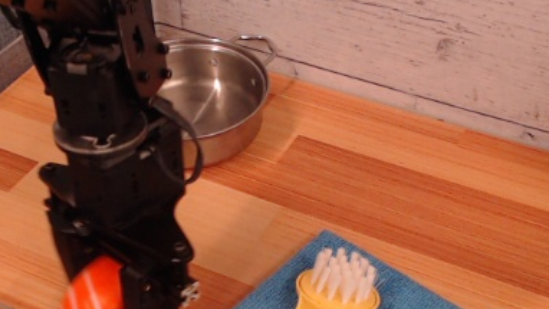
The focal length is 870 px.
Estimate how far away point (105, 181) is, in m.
0.376
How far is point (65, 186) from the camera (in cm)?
41.7
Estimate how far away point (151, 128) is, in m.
0.383
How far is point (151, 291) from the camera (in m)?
0.399
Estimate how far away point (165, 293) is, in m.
0.400
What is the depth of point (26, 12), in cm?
34.0
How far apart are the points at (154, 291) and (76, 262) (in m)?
0.058
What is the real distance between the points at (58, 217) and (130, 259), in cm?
4.5
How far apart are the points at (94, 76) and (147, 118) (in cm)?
4.1
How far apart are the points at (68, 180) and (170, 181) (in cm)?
5.2
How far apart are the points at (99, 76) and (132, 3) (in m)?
0.032
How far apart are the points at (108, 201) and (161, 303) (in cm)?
6.6
